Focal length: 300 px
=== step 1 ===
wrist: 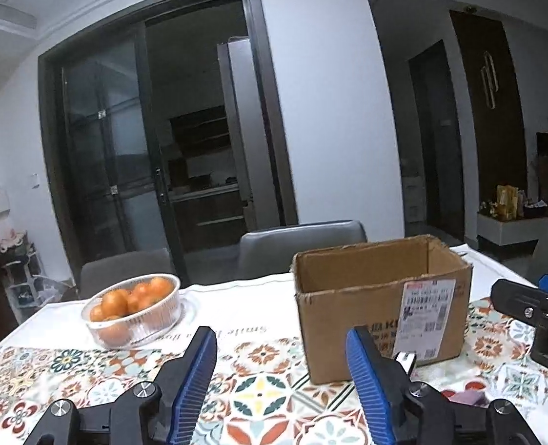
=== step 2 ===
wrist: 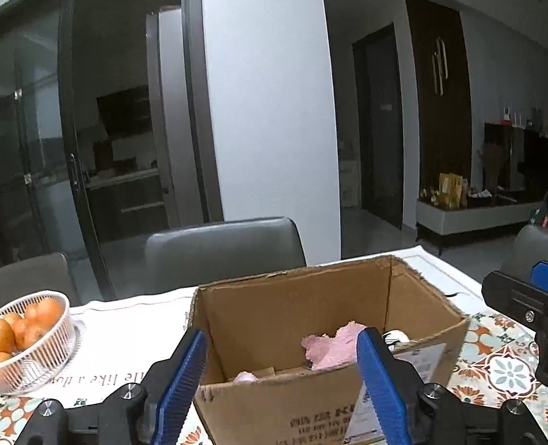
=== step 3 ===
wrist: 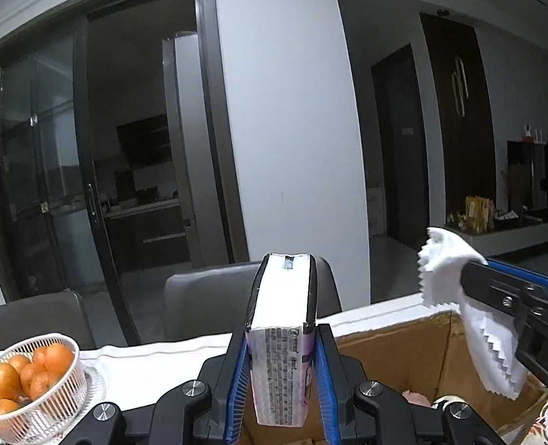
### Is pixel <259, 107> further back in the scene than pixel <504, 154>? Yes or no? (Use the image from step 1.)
no

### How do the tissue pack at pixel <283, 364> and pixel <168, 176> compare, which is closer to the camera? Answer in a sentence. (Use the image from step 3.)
It looks like the tissue pack at pixel <283, 364> is nearer.

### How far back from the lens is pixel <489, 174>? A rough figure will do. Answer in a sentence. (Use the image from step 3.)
That's 7ft.

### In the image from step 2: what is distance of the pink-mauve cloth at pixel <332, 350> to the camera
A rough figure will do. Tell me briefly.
Roughly 1ft from the viewpoint.

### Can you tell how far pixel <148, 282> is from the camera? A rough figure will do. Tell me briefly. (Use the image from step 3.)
About 9ft.

